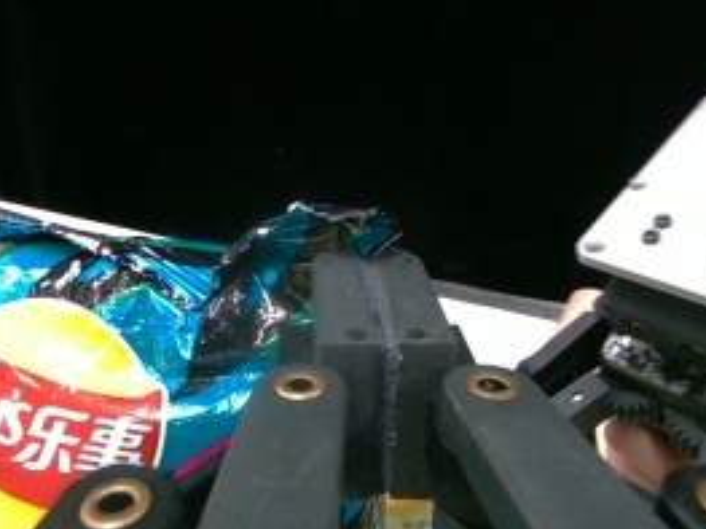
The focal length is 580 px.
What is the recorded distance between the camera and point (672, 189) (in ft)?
0.645

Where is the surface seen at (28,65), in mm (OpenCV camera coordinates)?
(-768, -470, 1306)

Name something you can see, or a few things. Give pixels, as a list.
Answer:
- chip bag (20, 388)

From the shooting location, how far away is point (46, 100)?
4.408 ft

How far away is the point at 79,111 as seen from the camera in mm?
1338

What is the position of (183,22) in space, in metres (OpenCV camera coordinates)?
(-0.346, -0.493, 1.155)

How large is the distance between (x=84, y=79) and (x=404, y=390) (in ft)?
4.683

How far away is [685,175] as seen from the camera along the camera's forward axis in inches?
7.76

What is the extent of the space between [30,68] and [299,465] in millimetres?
1535

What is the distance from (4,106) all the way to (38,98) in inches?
3.26

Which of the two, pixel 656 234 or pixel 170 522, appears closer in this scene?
pixel 170 522

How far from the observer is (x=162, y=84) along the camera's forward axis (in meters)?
1.244

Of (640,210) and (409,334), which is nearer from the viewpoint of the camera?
(409,334)

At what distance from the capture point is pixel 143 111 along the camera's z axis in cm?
129.2

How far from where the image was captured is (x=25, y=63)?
4.278 feet

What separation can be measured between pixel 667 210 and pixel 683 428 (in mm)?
72

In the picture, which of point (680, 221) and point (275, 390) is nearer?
point (275, 390)

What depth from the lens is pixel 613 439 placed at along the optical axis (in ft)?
0.768
